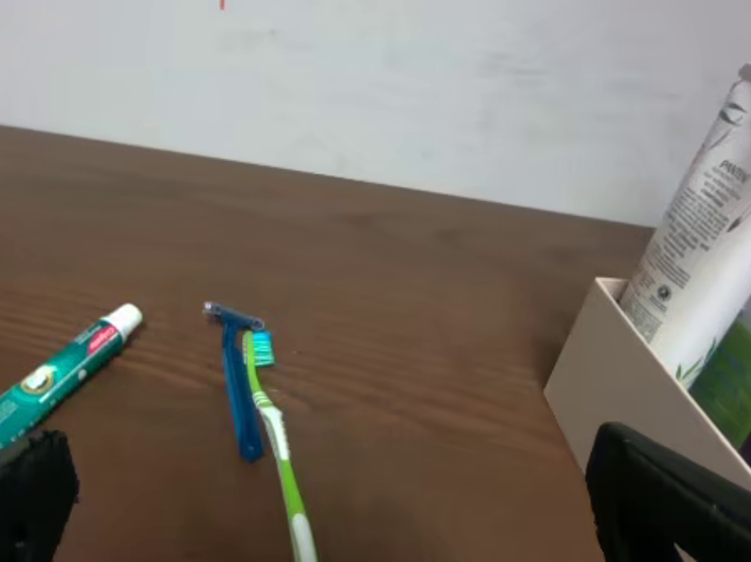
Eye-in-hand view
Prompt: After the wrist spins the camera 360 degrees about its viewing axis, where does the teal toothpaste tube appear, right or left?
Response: left

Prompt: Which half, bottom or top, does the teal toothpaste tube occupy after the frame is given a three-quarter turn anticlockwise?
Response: top

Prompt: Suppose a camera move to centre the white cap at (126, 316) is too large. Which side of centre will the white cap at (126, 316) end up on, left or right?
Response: right

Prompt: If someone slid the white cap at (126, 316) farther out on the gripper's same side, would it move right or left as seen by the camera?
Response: left

